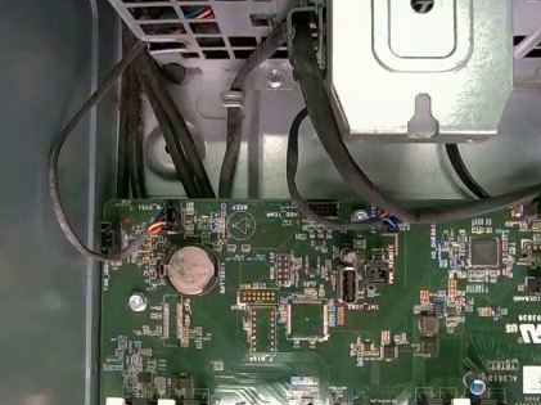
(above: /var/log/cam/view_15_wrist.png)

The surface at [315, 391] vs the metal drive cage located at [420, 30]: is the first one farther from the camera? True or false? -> True.
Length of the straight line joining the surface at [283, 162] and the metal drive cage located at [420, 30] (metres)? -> 0.106 m.
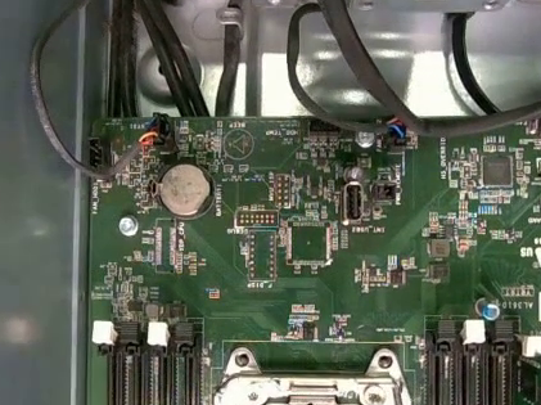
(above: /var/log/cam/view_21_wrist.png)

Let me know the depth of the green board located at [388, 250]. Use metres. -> 0.198 m.
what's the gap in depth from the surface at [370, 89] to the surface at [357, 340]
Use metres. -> 0.039 m.
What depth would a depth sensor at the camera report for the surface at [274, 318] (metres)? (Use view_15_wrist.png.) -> 0.212 m.
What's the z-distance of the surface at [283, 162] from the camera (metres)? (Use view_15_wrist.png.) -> 0.232 m.
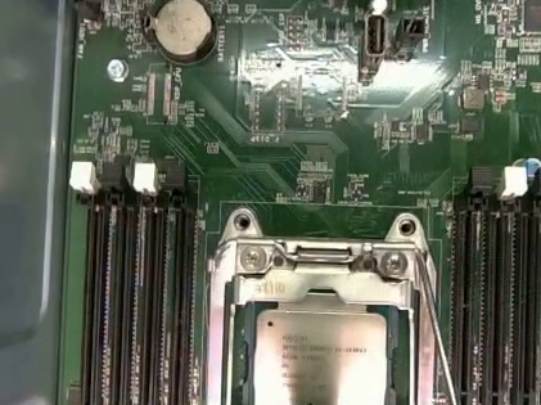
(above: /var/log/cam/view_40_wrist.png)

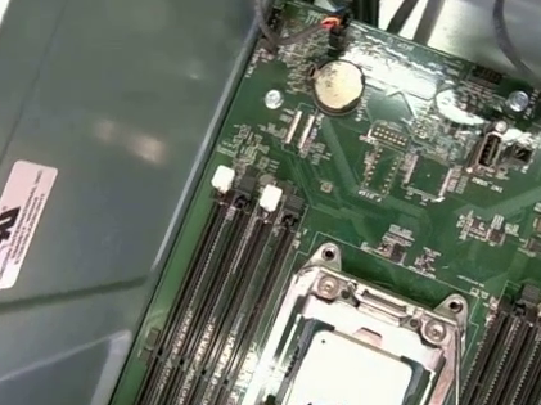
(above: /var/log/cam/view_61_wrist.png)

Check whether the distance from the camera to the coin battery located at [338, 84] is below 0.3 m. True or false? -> True.
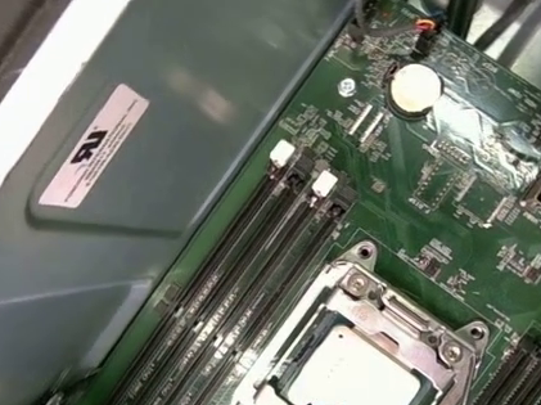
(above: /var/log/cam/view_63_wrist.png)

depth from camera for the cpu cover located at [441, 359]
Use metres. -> 0.197 m.
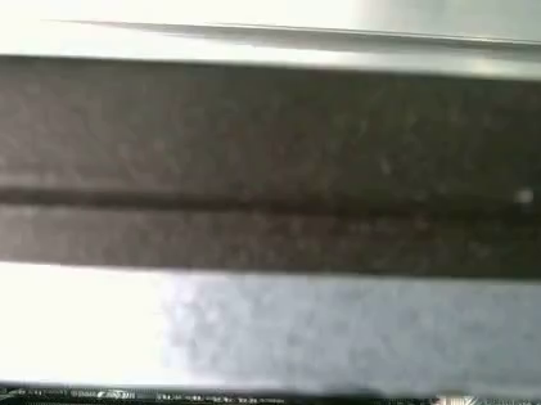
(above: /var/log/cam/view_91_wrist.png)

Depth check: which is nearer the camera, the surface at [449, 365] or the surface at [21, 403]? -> The surface at [449, 365].
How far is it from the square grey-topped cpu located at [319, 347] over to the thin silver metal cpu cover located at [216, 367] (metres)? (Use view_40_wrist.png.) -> 0.036 m.
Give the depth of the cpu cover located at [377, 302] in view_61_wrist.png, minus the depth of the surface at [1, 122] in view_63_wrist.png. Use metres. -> 0.129 m.
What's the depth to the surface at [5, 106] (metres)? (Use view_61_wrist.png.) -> 0.096 m.
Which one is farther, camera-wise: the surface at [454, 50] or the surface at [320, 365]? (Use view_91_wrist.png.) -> The surface at [454, 50].
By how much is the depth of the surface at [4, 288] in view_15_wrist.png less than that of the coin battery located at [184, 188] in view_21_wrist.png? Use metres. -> 0.045 m.
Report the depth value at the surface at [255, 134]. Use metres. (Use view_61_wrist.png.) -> 0.220 m.
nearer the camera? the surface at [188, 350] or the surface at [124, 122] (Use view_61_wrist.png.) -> The surface at [124, 122].
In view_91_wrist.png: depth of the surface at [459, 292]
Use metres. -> 0.063 m.
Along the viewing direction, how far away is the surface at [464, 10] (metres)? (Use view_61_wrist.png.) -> 0.227 m.
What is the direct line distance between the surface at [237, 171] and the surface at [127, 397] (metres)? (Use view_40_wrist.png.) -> 0.086 m.
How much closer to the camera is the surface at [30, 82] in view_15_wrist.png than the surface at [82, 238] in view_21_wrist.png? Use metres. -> 0.032 m.
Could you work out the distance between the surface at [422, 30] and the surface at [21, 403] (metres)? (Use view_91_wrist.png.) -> 0.211 m.
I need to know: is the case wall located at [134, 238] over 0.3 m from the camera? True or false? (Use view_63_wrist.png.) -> False.
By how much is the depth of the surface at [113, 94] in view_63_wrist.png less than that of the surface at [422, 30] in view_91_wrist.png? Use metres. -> 0.117 m.
